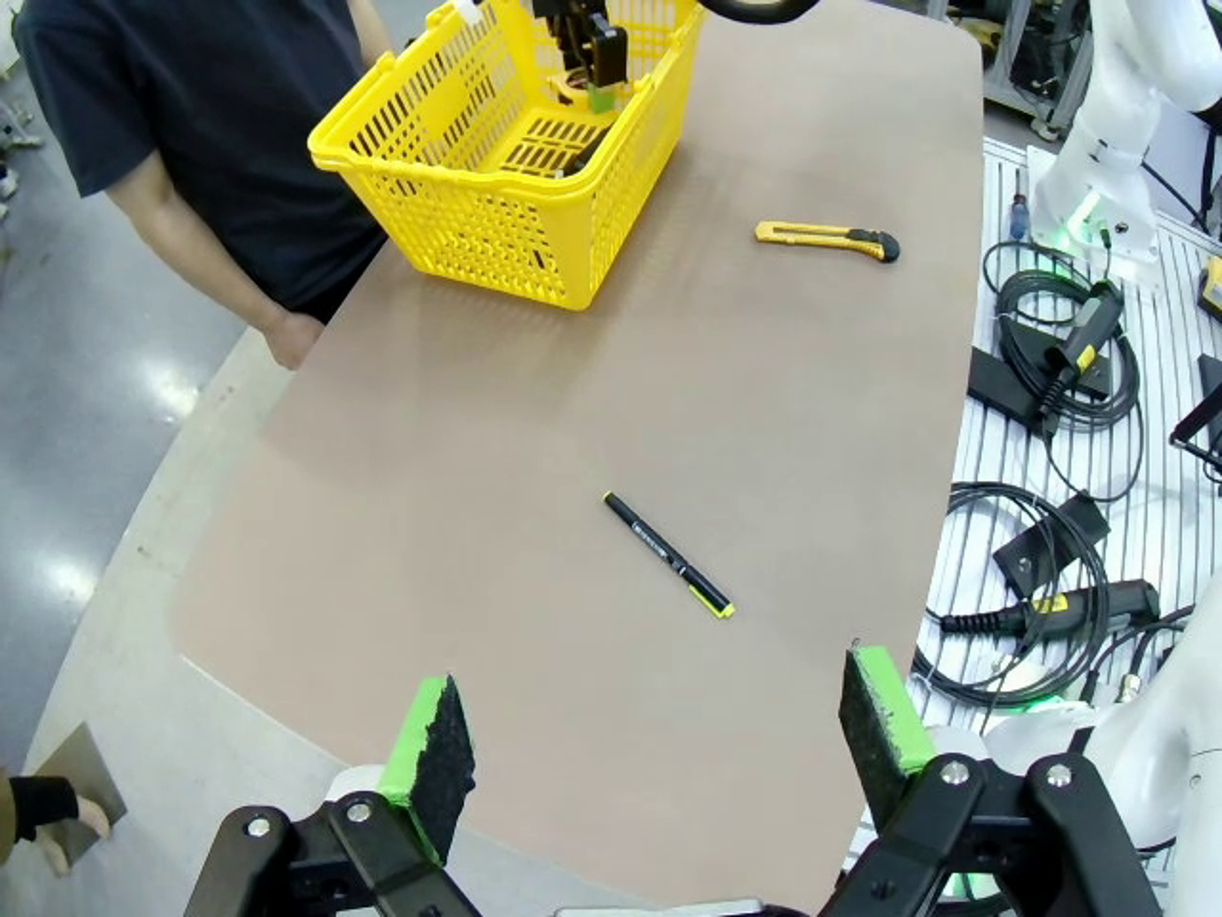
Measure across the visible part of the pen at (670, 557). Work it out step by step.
Physical size: about 13.4 cm
Edges: (606, 493), (729, 616)
Size in pixels = sqrt((729 - 606)^2 + (616 - 493)^2) = 174 px
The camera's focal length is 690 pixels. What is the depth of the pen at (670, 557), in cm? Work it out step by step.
Depth = focal length * physical size / size in pixels = 690 * 13.4 / 174 = 53.1 cm
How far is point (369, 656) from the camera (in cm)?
50.3
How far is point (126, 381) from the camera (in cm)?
183.7
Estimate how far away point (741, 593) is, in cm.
50.3
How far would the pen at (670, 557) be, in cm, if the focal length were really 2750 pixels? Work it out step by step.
Depth = focal length * physical size / size in pixels = 2750 * 13.4 / 174 = 211.8 cm
